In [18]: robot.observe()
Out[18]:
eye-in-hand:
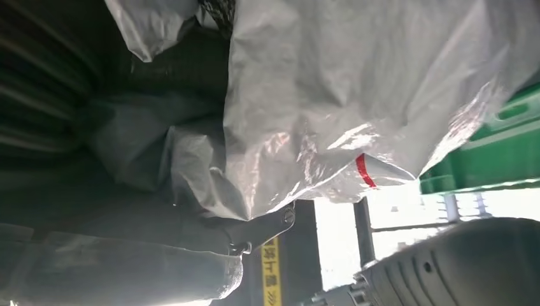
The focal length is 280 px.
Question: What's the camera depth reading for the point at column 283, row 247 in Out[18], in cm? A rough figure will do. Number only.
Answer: 32

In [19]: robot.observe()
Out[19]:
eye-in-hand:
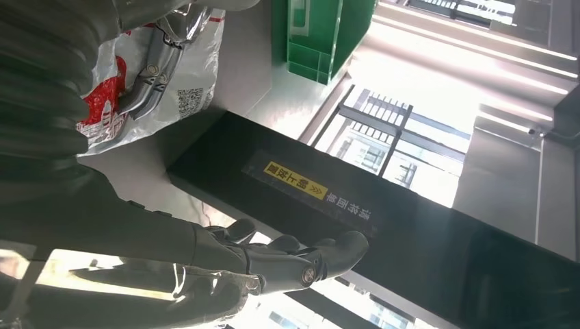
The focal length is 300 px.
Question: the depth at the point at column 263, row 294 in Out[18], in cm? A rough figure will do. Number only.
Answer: 30

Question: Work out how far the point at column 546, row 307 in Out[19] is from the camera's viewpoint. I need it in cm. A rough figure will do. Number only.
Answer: 28

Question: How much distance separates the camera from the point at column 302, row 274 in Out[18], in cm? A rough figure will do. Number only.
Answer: 32

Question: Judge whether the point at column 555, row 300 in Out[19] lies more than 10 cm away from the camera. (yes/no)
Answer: Yes

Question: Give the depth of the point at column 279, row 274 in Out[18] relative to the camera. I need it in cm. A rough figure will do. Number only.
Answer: 31

